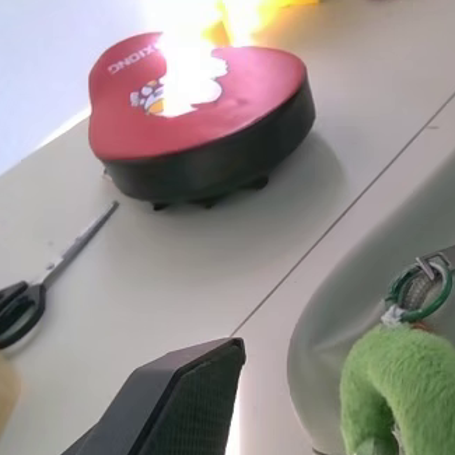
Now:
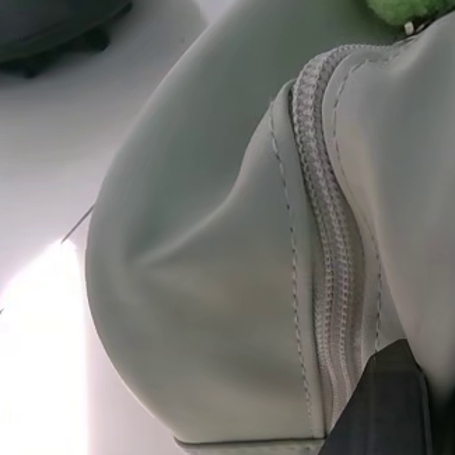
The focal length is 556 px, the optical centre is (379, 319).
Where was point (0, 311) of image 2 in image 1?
hidden
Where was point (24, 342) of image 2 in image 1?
hidden
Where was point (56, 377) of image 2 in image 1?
hidden
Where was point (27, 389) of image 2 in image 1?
hidden
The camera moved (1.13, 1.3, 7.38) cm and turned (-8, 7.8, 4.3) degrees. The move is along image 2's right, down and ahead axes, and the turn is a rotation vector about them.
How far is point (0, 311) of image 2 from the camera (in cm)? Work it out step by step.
Same point in image 1: hidden, so can't triangulate
Depth ~ 25.9 cm
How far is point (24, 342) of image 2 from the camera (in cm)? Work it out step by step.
Same point in image 1: hidden, so can't triangulate
Depth ~ 24.8 cm
